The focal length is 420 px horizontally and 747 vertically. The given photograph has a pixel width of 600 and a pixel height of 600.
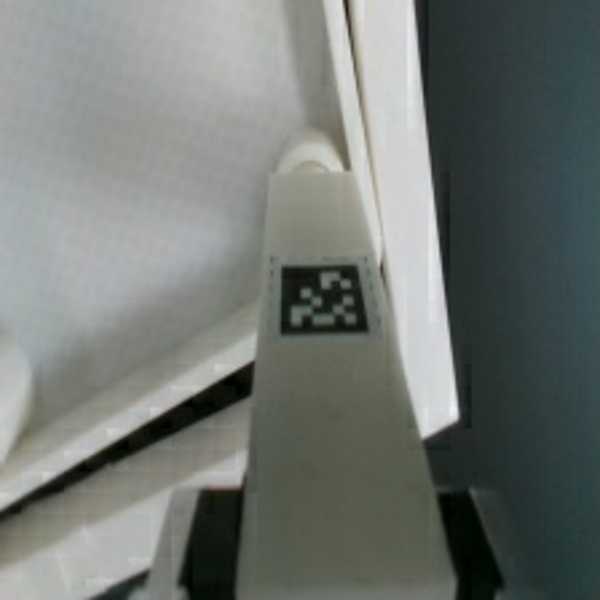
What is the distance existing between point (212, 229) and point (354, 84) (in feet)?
0.25

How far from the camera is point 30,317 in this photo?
0.668 ft

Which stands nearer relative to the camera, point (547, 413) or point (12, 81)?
point (12, 81)

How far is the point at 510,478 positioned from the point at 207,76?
0.19 meters

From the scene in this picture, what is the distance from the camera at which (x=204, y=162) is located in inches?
7.43

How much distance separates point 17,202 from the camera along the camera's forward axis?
0.19 m

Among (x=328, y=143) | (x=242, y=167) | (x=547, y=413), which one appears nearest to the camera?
(x=328, y=143)

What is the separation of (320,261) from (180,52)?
0.11 m

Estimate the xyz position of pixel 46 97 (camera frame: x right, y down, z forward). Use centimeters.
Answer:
(-11.2, -4.8, 18.4)

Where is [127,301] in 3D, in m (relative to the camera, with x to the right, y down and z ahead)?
(-0.084, 0.002, 0.202)

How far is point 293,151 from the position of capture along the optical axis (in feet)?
0.50

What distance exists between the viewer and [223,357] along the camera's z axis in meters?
0.18

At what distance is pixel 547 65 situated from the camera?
0.610ft

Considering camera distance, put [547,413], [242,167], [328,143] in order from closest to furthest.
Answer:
[328,143]
[242,167]
[547,413]

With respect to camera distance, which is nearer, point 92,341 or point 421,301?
point 421,301

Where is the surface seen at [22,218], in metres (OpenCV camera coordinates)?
(-0.129, -0.020, 0.194)

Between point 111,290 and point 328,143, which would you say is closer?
point 328,143

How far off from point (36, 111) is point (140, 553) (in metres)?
0.12

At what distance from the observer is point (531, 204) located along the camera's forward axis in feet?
0.65

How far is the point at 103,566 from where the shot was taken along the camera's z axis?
202 millimetres

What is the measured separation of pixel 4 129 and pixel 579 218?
264 mm

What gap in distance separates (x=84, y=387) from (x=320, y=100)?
0.458ft

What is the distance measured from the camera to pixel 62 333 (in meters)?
0.20
